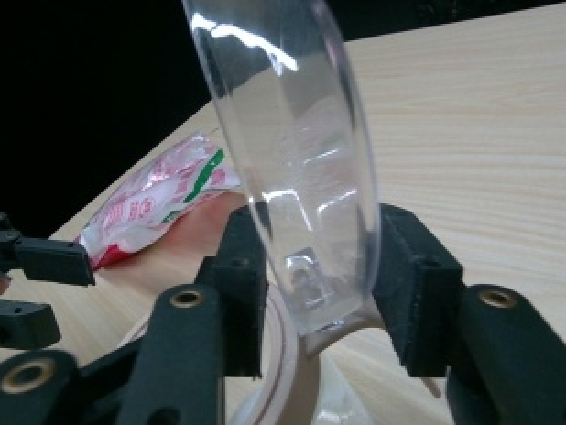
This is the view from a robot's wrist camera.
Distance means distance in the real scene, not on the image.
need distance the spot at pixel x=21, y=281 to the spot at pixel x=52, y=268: Roughly 322 mm.
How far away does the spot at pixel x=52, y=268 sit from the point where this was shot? Roughly 205 mm.
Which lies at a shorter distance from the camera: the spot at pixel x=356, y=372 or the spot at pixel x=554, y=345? The spot at pixel x=554, y=345.
